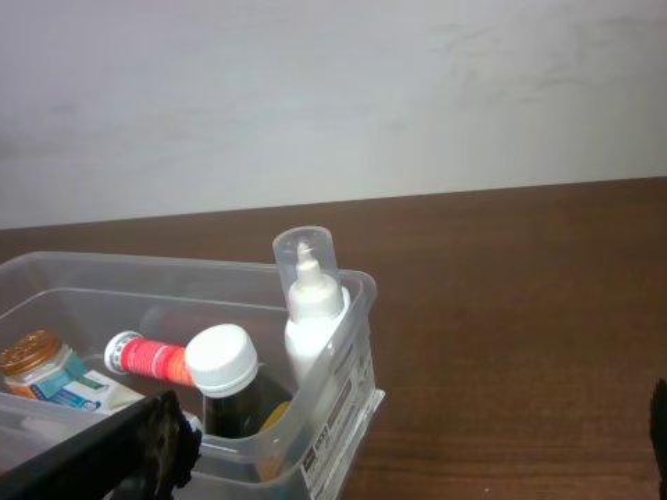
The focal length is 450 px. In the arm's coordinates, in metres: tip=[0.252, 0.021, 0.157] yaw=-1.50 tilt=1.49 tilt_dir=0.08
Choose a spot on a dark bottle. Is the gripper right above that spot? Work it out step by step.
Dark bottle: pixel (243, 395)
Going straight down, the gripper lands: below the image
Offset right in the image ≈ -0.081 m
Offset up in the image ≈ 0.080 m
Image right, in the arm's axes = (cos(yaw), sin(yaw)) = (cos(-1.50), sin(-1.50)) = (0.071, -0.997)
Image up, in the arm's axes = (-sin(yaw), cos(yaw)) = (0.997, 0.071)
Move = offset right · image right + offset up · image up = -0.081 · (0.071, -0.997) + 0.080 · (0.997, 0.071) = (0.074, 0.086) m
Goal = tip + move = (0.252, 0.021) + (0.074, 0.086) = (0.326, 0.107) m
Length of the move = √(0.074² + 0.086²) = 0.113 m
Lined up (within 0.02 m)? 0.113 ≥ 0.02, so no
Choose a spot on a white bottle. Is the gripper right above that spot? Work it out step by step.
White bottle: pixel (317, 297)
Going straight down, the gripper lands: below the image
Offset right in the image ≈ -0.048 m
Offset up in the image ≈ 0.120 m
Image right, in the arm's axes = (cos(yaw), sin(yaw)) = (cos(-1.50), sin(-1.50)) = (0.071, -0.997)
Image up, in the arm's axes = (-sin(yaw), cos(yaw)) = (0.997, 0.071)
Move = offset right · image right + offset up · image up = -0.048 · (0.071, -0.997) + 0.120 · (0.997, 0.071) = (0.116, 0.056) m
Goal = tip + move = (0.252, 0.021) + (0.116, 0.056) = (0.368, 0.077) m
Length of the move = √(0.116² + 0.056²) = 0.129 m
Lined up (within 0.02 m)? 0.129 ≥ 0.02, so no
